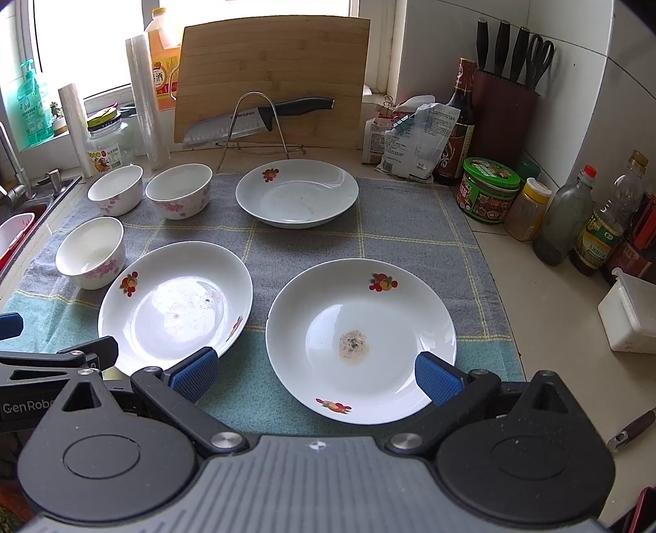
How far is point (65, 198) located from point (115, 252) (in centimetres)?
40.7

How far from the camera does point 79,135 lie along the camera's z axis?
1.542 ft

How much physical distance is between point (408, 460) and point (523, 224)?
495 mm

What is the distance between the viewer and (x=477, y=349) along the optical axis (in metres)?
0.300

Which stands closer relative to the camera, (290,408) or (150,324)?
(290,408)

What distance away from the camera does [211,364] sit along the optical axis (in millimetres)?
123

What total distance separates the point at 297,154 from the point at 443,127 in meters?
0.284

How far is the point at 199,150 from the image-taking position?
584 mm

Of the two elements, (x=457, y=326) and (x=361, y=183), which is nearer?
(x=457, y=326)

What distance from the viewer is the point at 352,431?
244 millimetres

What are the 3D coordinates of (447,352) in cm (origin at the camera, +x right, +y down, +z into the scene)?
(12.3, 6.9, 26.7)

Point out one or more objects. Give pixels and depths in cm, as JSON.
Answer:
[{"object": "towel-covered tabletop", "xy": [410, 242], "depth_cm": 40.5}, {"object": "white plate", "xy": [361, 338], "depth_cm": 30.1}]

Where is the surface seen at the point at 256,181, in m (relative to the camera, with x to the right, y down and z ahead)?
(-0.099, -0.156, 0.459)

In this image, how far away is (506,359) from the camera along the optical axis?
288 mm

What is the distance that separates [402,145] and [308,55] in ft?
0.741

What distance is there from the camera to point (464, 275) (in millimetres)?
368

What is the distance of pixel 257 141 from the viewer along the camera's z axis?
494mm

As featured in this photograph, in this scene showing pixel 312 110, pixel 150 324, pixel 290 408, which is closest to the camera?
pixel 290 408
